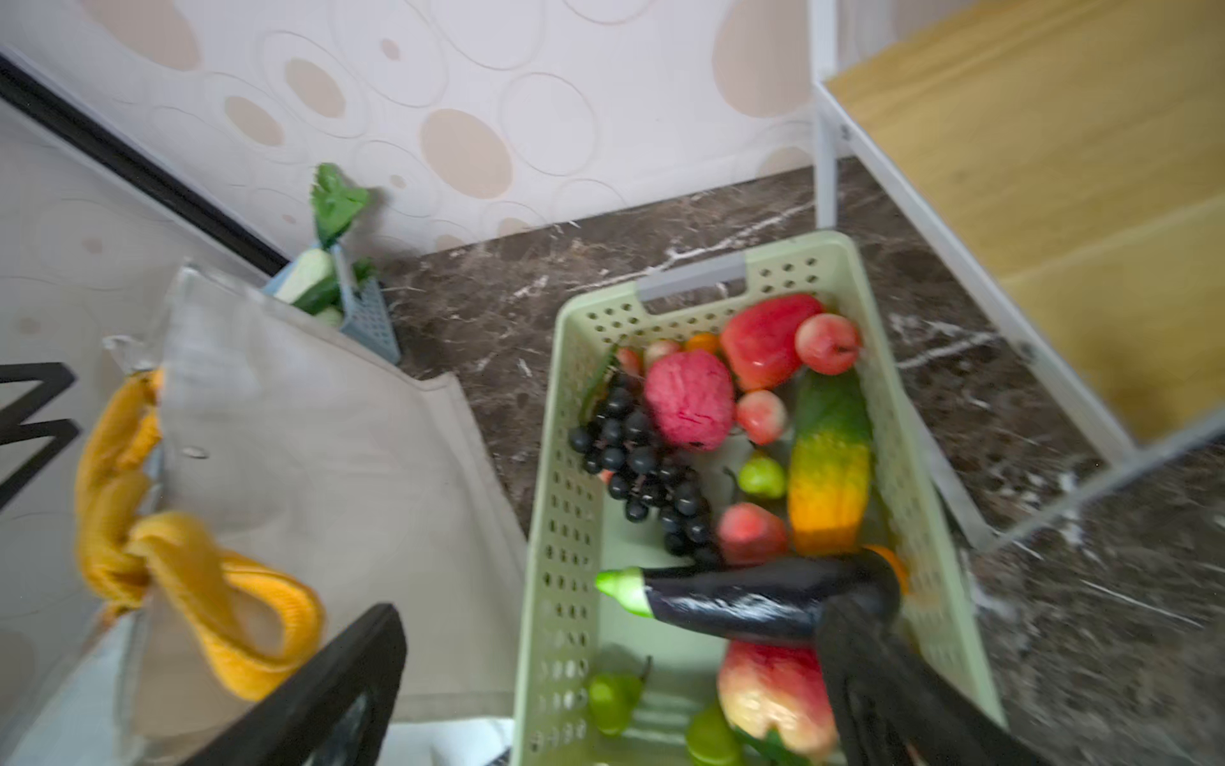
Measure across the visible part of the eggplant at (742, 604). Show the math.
Physical size ≈ 13.6 cm
Edges: (634, 613), (901, 592)
Apparent size = √((901 − 634)² + (613 − 592)²) = 268 px
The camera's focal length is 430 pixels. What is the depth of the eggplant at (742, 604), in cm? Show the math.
Depth = focal length × physical size / apparent size = 430 × 13.6 / 268 = 21.8 cm
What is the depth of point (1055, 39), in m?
0.180
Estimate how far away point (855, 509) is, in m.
0.239
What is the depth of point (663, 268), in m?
0.431
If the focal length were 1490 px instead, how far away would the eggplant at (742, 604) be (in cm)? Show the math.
Depth = focal length × physical size / apparent size = 1490 × 13.6 / 268 = 75.6 cm
